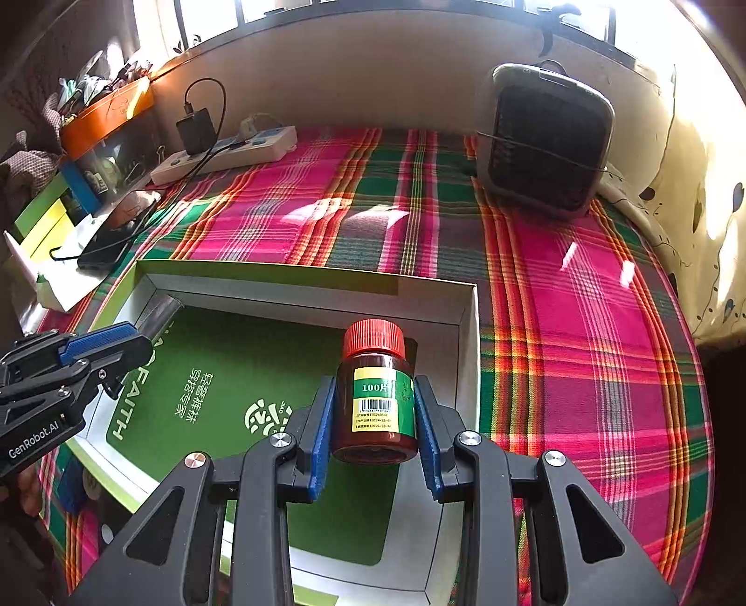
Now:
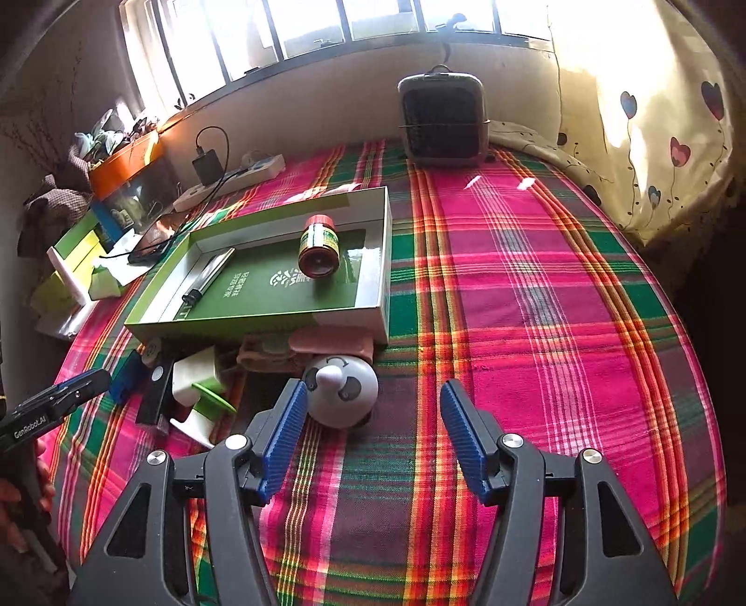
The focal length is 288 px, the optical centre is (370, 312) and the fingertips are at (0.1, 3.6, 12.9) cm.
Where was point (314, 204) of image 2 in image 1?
[344, 275]
